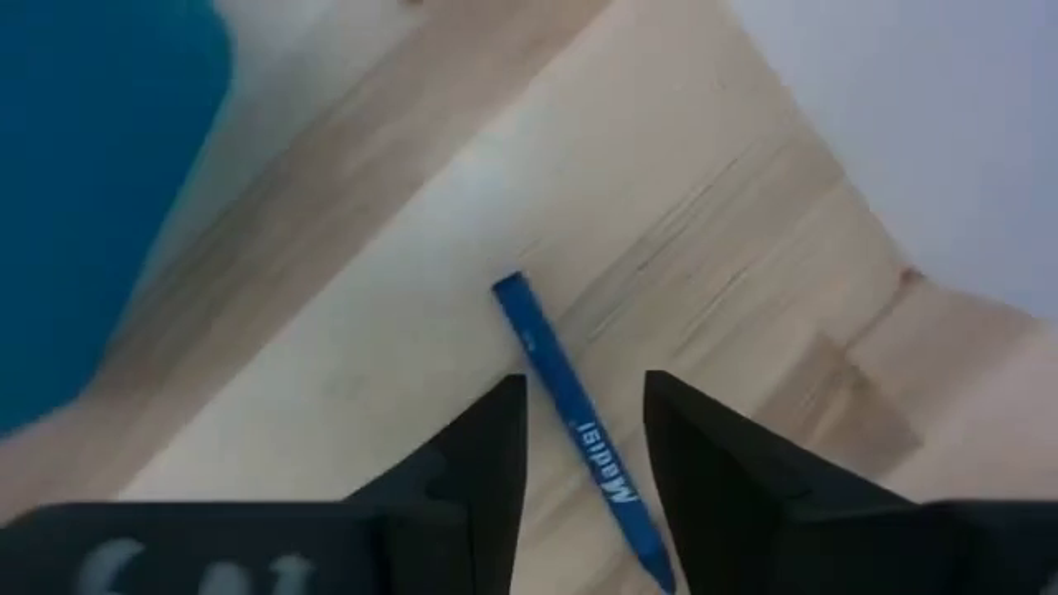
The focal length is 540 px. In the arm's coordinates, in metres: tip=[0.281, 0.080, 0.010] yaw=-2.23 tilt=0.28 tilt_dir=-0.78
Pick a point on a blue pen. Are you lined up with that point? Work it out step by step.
Blue pen: pixel (513, 290)
Spot straight below the gripper: (576, 381)
Gap right in the image ≈ -0.014 m
Gap up in the image ≈ 0.022 m
Image right, in the arm's axes = (cos(yaw), sin(yaw)) = (cos(-2.23), sin(-2.23)) = (-0.612, -0.790)
Image up, in the arm's axes = (-sin(yaw), cos(yaw)) = (0.790, -0.612)
Move = gap right × image right + gap up × image up = -0.014 × (-0.612, -0.790) + 0.022 × (0.790, -0.612) = (0.026, -0.002) m
Goal = tip + move = (0.281, 0.080) + (0.026, -0.002) = (0.307, 0.078) m
Length of the move = √(0.026² + (-0.002)²) = 0.026 m
Lined up (within 0.02 m)? 0.026 ≥ 0.02, so no
